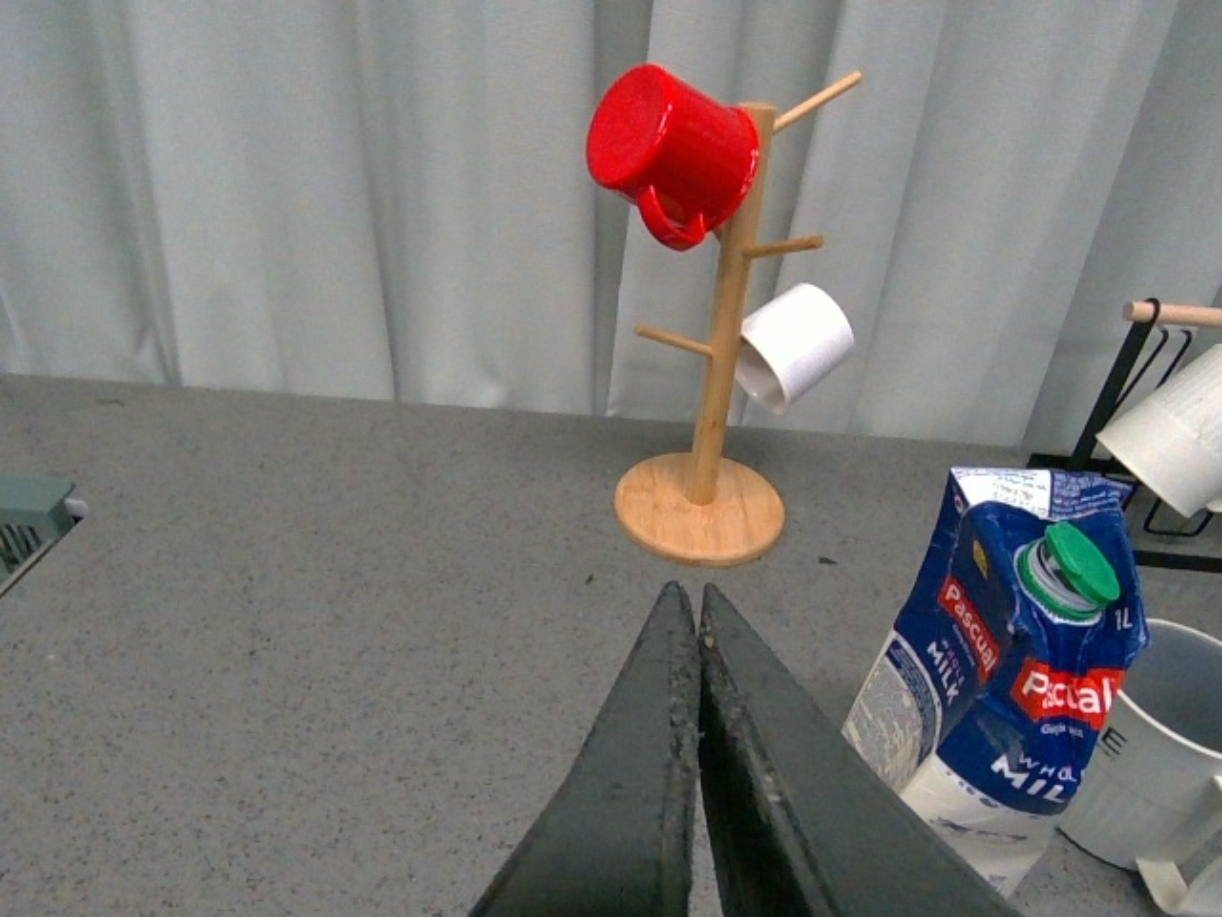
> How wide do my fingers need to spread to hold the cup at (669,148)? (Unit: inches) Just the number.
3.6
